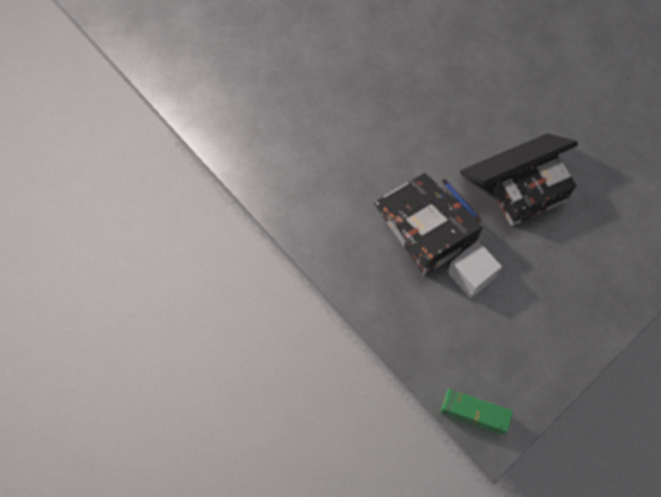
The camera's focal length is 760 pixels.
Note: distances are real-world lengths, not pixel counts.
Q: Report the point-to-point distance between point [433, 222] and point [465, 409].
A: around 28 cm
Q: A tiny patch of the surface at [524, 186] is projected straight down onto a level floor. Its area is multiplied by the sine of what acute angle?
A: around 90 deg
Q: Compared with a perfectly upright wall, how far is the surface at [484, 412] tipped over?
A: around 90 deg
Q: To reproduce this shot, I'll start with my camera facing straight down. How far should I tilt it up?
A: around 20 deg
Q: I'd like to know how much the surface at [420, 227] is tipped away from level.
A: around 27 deg
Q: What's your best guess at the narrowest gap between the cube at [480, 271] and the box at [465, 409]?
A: around 15 cm
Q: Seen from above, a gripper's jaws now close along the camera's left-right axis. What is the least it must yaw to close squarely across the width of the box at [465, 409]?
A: around 64 deg
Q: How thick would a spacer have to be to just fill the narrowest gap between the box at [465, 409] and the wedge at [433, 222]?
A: around 18 cm
